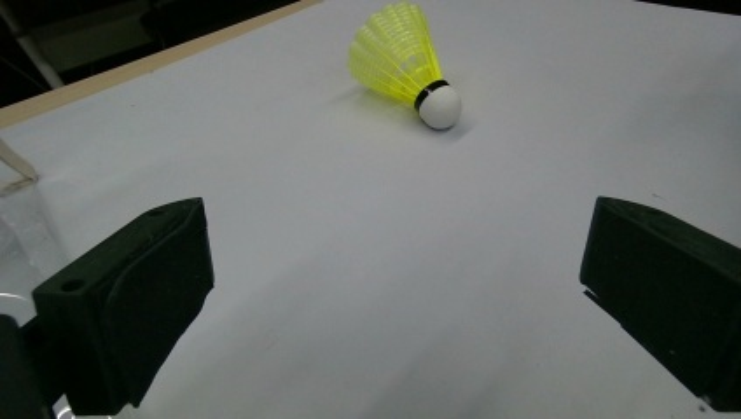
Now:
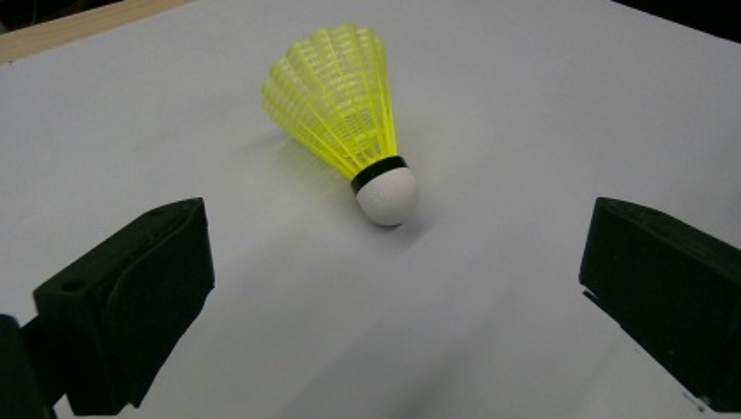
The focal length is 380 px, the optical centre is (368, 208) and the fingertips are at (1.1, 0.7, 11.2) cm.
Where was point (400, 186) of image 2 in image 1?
[447, 97]
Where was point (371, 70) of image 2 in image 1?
[421, 29]
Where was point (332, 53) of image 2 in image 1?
[397, 18]
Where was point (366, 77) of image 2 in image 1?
[419, 33]
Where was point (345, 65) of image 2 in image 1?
[405, 26]
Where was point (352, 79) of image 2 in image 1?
[410, 34]
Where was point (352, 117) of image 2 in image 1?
[412, 57]
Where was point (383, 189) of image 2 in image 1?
[435, 100]
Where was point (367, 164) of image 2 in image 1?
[424, 86]
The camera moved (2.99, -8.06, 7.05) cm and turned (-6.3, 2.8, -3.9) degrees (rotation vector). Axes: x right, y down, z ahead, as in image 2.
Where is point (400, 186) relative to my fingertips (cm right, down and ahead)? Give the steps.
In image 1: (447, 97)
Lens distortion: small
With the camera's turn undone = (447, 97) rotated by (6.3, -2.8, 3.9) degrees = (439, 57)
Parallax in y = 57 - 186 = -129 px
Pixels from centre = 57 - 208 = -151 px
Depth = (focal length * move down - pixels from centre * move ahead) / parallax = (380 * (-8.06) - (-151) * 7.05) / (-129) = (-3062.8 - (-1064.55)) / (-129) = -1998.25 / (-129) = 15.5 cm
Right of the camera = (x - centre x) * depth / focal length = (400 - 368) * 15.5 / 380 = 1.3 cm
Down from the camera = (y - centre y) * depth / focal length = (186 - 208) * 15.5 / 380 = -0.9 cm
Offset = (right, down, depth) - fingertips = (1.3, -0.9, 15.5) - (1.1, 0.7, 11.2) = (0.2, -1.6, 4.3) cm
Is that point where the fingertips would close? no
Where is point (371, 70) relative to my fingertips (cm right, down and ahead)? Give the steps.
In image 1: (421, 29)
Lens distortion: small
With the camera's turn undone = (421, 29) rotated by (6.3, -2.8, 3.9) degrees = (419, -20)
Parallax in y = -20 - 70 = -90 px
Pixels from centre = -20 - 208 = -228 px
Depth = (focal length * move down - pixels from centre * move ahead) / parallax = (380 * (-8.06) - (-228) * 7.05) / (-90) = (-3062.8 - (-1607.4)) / (-90) = -1455.4 / (-90) = 16.2 cm
Right of the camera = (x - centre x) * depth / focal length = (371 - 368) * 16.2 / 380 = 0.1 cm
Down from the camera = (y - centre y) * depth / focal length = (70 - 208) * 16.2 / 380 = -5.9 cm
Offset = (right, down, depth) - fingertips = (0.1, -5.9, 16.2) - (1.1, 0.7, 11.2) = (-1.0, -6.6, 5.0) cm
Is that point where the fingertips would close? no
